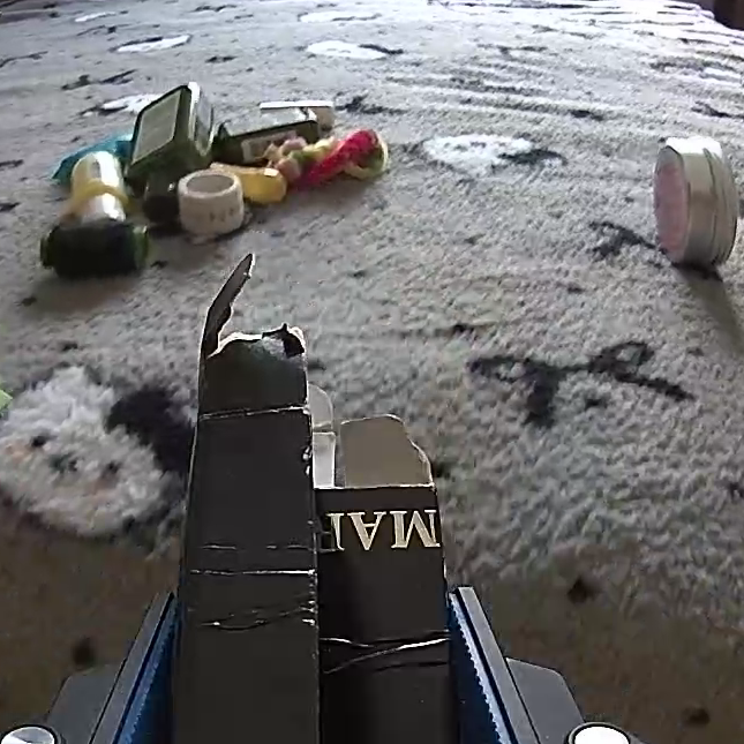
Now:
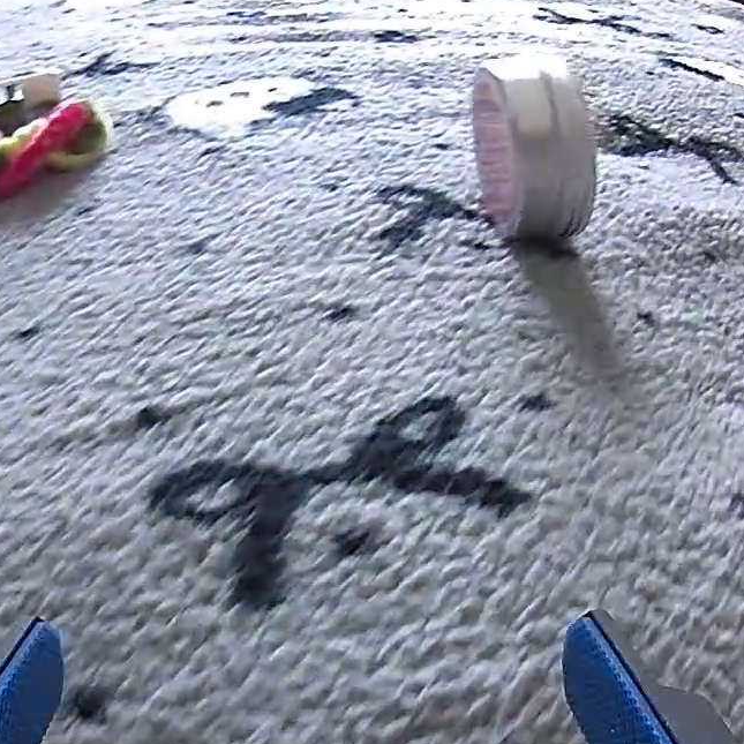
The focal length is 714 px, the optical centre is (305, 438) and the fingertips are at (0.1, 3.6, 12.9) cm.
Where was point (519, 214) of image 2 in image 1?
[684, 248]
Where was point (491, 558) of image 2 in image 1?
[673, 421]
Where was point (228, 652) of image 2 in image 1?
[526, 447]
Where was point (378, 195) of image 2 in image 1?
[589, 225]
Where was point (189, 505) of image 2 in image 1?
[496, 373]
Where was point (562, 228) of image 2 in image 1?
[711, 259]
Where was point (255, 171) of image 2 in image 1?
[501, 199]
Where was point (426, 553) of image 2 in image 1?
[636, 412]
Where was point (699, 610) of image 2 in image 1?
out of view
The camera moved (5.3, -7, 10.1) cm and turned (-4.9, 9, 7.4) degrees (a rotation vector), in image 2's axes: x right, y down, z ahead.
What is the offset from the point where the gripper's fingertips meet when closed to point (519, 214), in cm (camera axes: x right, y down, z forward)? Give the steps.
In image 1: (684, 248)
Lens distortion: too large to triangulate
Estimated depth ≈ 22.2 cm
Right of the camera ≈ 7.1 cm
Down from the camera ≈ -7.5 cm
From the fingertips = (right, down, depth) − fingertips = (7.1, -7.5, 22.2) − (0.1, 3.6, 12.9) = (7.0, -11.1, 9.3) cm
Would the fingertips close on that exact spot? no
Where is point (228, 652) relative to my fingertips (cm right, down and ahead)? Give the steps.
In image 1: (526, 447)
Lens distortion: small
Corrected for the turn = (526, 447) rotated by (4.9, -9, -7.4) degrees = (404, 366)
Parallax in y = 366 − 652 = -286 px
Pixels from centre = 366 − 438 = -72 px
Depth = (focal length × move down − pixels from centre × move ahead) ÷ parallax = (714 × (-7) − (-72) × 10.1) ÷ (-286) = (-4998 − (-727.2)) ÷ (-286) = -4270.8 ÷ (-286) = 14.9 cm
Right of the camera ≈ -1.7 cm
Down from the camera ≈ 4.6 cm
From the fingertips = (right, down, depth) − fingertips = (-1.7, 4.6, 14.9) − (0.1, 3.6, 12.9) = (-1.8, 1.0, 2.0) cm
Would the fingertips close on that exact spot? no
